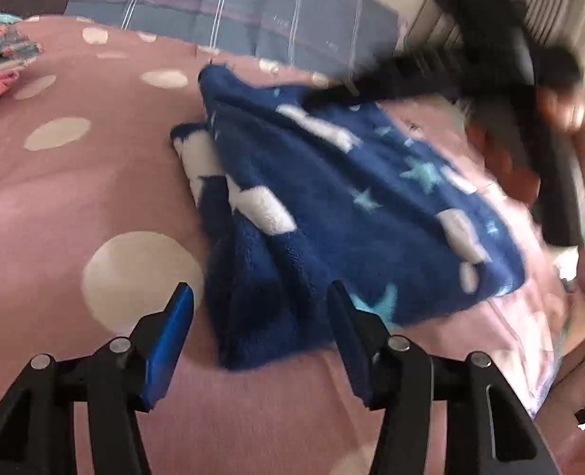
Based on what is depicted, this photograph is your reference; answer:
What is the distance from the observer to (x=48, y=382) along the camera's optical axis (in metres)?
0.050

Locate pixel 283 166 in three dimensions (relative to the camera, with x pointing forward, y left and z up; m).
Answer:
(0.186, 0.005, 0.046)

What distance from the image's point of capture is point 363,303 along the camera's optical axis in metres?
0.167

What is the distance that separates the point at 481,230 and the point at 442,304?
0.134 m

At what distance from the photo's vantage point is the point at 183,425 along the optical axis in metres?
0.106

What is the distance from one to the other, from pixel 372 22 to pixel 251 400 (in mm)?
1514

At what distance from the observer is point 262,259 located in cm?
14.0

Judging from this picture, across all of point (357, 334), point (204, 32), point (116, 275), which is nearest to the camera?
point (357, 334)

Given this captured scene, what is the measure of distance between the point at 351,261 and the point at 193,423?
124mm

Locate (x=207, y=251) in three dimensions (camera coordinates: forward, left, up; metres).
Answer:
(0.174, 0.051, -0.009)

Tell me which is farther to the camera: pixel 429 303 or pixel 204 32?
pixel 204 32

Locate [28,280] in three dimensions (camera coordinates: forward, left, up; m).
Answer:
(0.108, 0.139, -0.027)

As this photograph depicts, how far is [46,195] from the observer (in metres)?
0.144

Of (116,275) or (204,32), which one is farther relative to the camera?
(204,32)

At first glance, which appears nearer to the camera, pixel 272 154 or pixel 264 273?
pixel 264 273

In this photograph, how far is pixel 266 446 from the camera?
11.4 centimetres

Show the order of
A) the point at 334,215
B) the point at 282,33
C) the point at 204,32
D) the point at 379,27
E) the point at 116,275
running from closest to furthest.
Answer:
the point at 116,275 < the point at 334,215 < the point at 204,32 < the point at 282,33 < the point at 379,27

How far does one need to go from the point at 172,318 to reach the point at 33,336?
8.5 centimetres

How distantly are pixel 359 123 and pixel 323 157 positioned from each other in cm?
15.0

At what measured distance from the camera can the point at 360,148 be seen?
253 mm

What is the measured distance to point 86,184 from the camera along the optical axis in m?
0.165

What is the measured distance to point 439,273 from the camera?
20.4 cm

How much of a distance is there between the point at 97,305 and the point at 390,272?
17.3 centimetres
